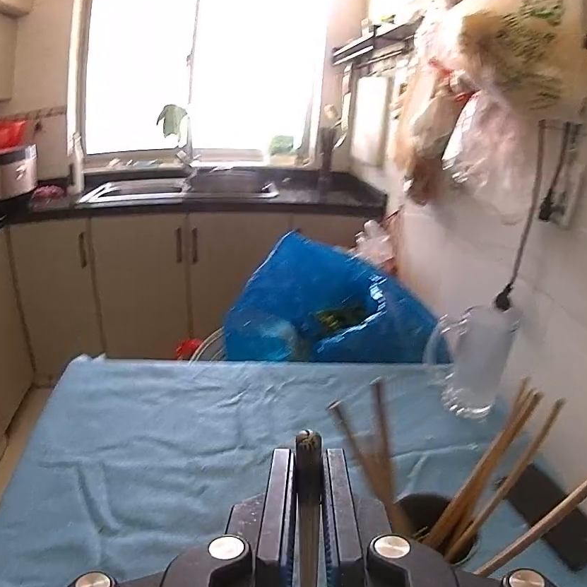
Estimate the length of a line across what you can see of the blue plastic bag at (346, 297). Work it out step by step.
True span ≈ 38.0 cm
Opposite edges: (240, 296), (416, 299)
Span in pixels = sqrt((416 - 240)^2 + (299 - 296)^2) = 176 px
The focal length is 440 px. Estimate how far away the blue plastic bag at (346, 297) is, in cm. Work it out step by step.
Distance from the camera = focal length * true span / span in pixels = 440 * 38.0 / 176 = 95.0 cm
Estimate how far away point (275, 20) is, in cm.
160.4
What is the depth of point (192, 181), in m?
1.557
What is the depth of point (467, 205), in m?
0.953
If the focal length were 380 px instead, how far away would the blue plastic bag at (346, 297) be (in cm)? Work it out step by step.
Distance from the camera = focal length * true span / span in pixels = 380 * 38.0 / 176 = 82.0 cm
